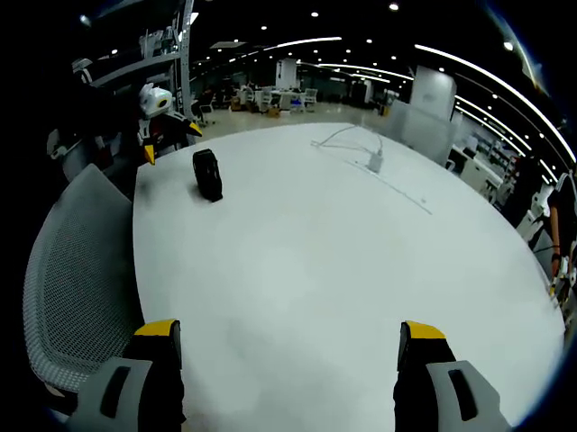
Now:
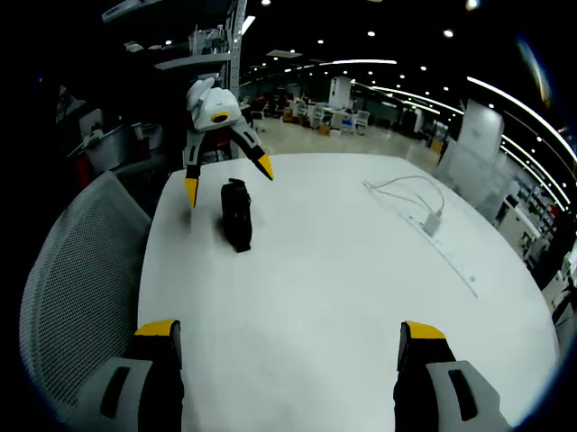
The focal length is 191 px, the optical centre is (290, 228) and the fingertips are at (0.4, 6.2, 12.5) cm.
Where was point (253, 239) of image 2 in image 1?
[223, 191]
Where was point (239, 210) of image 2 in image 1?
[210, 167]
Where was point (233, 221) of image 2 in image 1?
[206, 179]
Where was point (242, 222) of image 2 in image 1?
[213, 179]
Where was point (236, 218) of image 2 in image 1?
[208, 174]
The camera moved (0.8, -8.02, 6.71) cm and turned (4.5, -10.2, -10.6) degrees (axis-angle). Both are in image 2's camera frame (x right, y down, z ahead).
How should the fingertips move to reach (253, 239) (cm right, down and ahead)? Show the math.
Same point in image 1: (223, 191)
Lens distortion: too large to triangulate
Depth ≈ 31.5 cm
Right of the camera ≈ -6.2 cm
Down from the camera ≈ 1.7 cm
Offset = (right, down, depth) - fingertips = (-6.2, 1.7, 31.5) - (0.4, 6.2, 12.5) = (-6.6, -4.5, 19.0) cm
Would closing now pinch that exact spot? no
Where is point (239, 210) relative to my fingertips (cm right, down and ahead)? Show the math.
Same point in image 1: (210, 167)
Lens distortion: too large to triangulate
Depth ≈ 29.4 cm
Right of the camera ≈ -8.1 cm
Down from the camera ≈ -3.0 cm
Offset = (right, down, depth) - fingertips = (-8.1, -3.0, 29.4) - (0.4, 6.2, 12.5) = (-8.5, -9.2, 16.9) cm
Would closing now pinch that exact spot? no
